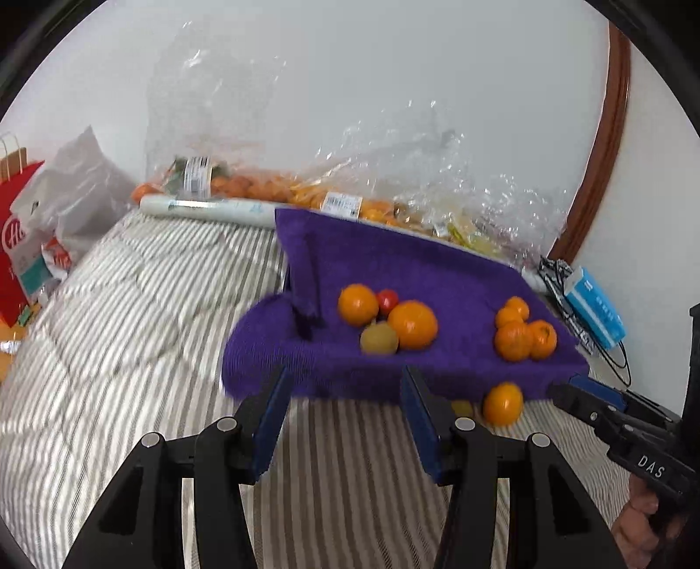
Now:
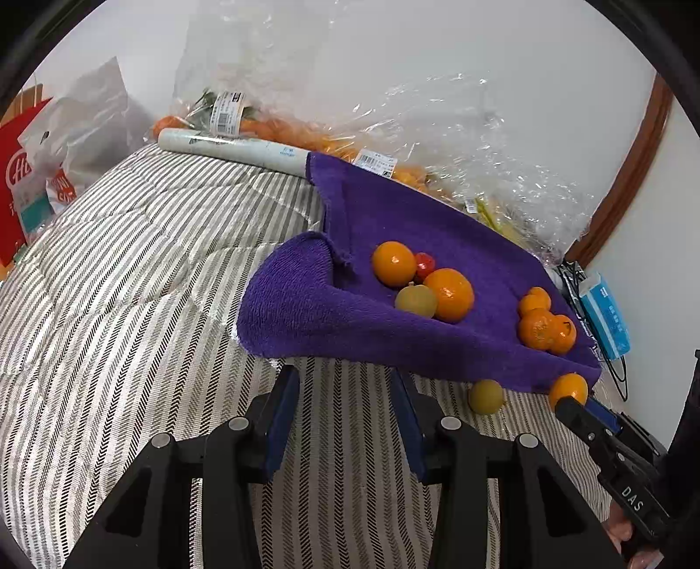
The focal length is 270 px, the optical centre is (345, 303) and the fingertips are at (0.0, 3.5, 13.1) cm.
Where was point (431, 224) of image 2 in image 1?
[400, 256]
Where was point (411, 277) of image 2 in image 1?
[374, 315]
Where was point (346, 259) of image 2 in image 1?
[308, 312]
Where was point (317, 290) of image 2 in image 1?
[282, 347]
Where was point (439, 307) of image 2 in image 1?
[401, 340]
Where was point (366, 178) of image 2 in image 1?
[331, 225]
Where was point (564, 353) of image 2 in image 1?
[546, 358]
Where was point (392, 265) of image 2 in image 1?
[355, 307]
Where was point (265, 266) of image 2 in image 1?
[237, 329]
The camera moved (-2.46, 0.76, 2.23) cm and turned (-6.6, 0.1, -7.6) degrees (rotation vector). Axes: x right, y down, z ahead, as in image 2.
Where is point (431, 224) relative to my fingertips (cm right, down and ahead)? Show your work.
Same point in image 1: (400, 256)
Lens distortion: too large to triangulate
Depth by eye ≈ 29.5 cm
Right of the camera ≈ 10.1 cm
Down from the camera ≈ -9.3 cm
From the fingertips = (right, down, depth) − fingertips = (10.1, -9.3, 29.5) − (0.0, 3.5, 13.1) = (10.1, -12.8, 16.4) cm
Would closing now pinch that exact spot? no
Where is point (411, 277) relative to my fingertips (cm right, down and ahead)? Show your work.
Same point in image 1: (374, 315)
Lens distortion: small
Without the rotation = (374, 315) rotated by (6.6, -0.1, 7.6) degrees = (374, 288)
Parallax in x = 374 − 411 = -37 px
Pixels from centre = 374 − 345 = 29 px
Depth = (focal length × move right − pixels from centre × move ahead) / parallax = (270 × (-2.46) − 29 × 2.23) / (-37) = (-664.2 − 64.67) / (-37) = -728.87 / (-37) = 19.7 cm
Right of the camera = (x − centre x) × depth / focal length = (411 − 345) × 19.7 / 270 = 4.8 cm
Down from the camera = (y − centre y) × depth / focal length = (277 − 303) × 19.7 / 270 = -1.9 cm
From the fingertips = (right, down, depth) − fingertips = (4.8, -1.9, 19.7) − (0.0, 3.5, 13.1) = (4.8, -5.4, 6.6) cm
Would closing now pinch that exact spot? no
